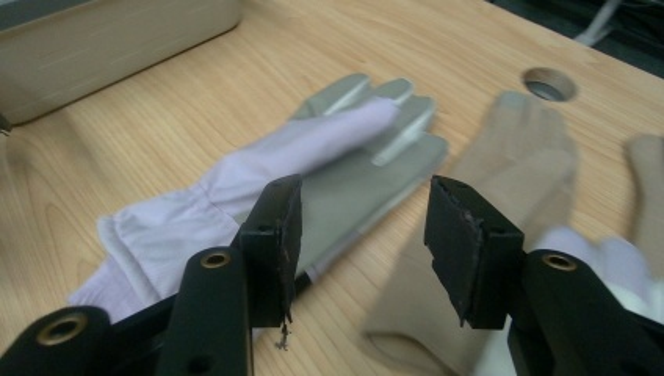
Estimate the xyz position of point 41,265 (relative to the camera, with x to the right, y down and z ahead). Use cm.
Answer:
(-18.6, 5.0, 21.6)

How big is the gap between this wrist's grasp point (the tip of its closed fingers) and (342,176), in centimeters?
11.6

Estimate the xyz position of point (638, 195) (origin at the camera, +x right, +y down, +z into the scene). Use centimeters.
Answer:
(22.3, 0.5, 24.5)

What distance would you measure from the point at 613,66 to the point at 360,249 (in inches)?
12.73

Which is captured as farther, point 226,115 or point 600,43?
point 600,43

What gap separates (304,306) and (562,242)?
0.151 m

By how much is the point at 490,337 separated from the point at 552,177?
0.388 feet

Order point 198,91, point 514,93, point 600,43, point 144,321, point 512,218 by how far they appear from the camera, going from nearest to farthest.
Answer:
1. point 144,321
2. point 512,218
3. point 514,93
4. point 198,91
5. point 600,43

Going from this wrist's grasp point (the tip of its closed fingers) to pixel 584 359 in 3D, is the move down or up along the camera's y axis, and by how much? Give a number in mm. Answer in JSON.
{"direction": "down", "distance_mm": 17}

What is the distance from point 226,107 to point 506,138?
23.1cm

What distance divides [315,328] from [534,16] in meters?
1.740

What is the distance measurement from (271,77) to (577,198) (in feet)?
0.888

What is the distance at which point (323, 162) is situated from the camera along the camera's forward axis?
21.9 centimetres

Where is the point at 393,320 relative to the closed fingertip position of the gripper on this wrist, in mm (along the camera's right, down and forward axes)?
(26, 67, 75)

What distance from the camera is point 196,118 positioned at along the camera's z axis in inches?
11.43

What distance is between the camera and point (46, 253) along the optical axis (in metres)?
0.221

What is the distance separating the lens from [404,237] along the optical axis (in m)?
0.229

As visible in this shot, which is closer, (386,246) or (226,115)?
(386,246)

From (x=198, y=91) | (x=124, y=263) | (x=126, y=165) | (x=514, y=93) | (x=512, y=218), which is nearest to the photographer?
(x=124, y=263)

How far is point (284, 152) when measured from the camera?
21.2cm

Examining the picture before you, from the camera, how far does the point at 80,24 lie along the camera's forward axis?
0.858ft

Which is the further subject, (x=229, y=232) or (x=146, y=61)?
(x=146, y=61)

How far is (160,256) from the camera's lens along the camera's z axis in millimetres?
189

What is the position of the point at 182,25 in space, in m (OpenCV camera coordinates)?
(-0.141, -0.153, 0.320)

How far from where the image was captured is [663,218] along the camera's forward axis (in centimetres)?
21.8

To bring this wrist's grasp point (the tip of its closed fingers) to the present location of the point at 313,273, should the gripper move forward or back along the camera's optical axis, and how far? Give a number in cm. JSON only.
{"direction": "forward", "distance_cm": 8.3}

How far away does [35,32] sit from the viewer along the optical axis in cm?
24.7
